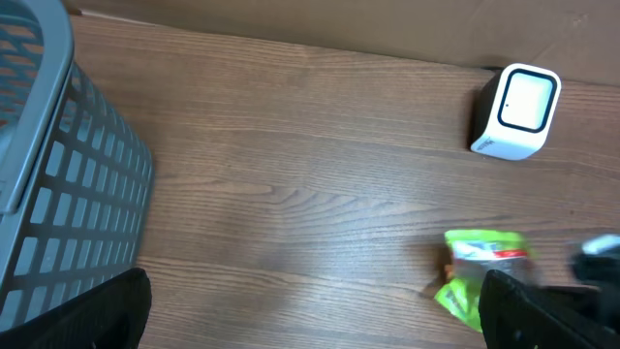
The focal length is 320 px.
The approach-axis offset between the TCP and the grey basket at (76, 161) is 18.0 centimetres.
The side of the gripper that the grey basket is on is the left.
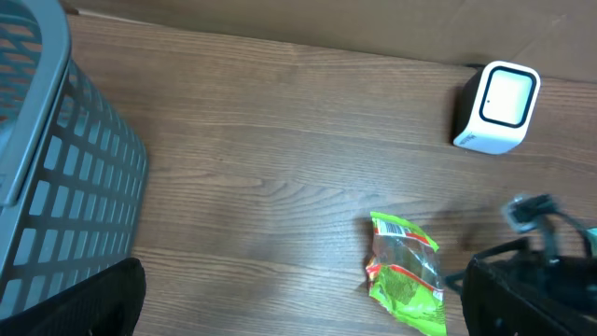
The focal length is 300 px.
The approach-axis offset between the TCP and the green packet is 24.7 centimetres.
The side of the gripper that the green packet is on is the right.
